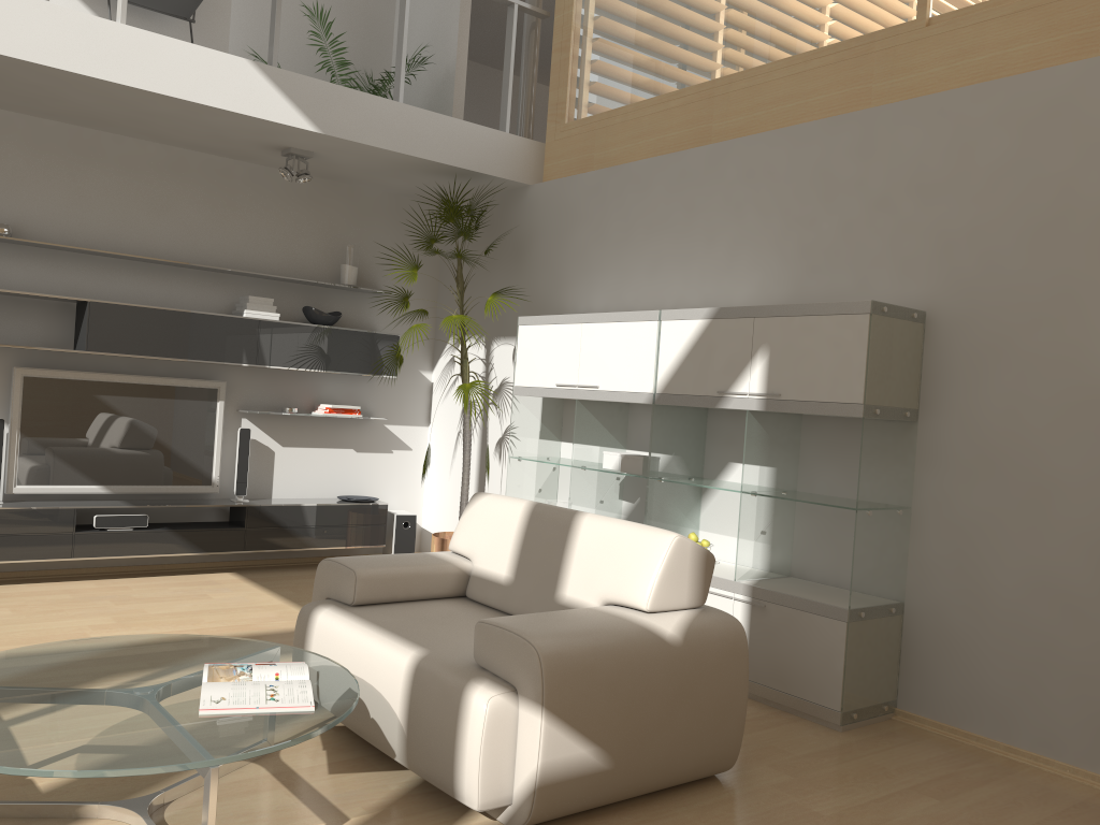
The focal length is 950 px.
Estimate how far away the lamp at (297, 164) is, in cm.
592.8
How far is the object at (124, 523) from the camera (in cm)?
571.3
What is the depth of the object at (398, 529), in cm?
695.7
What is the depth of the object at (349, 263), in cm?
669.2
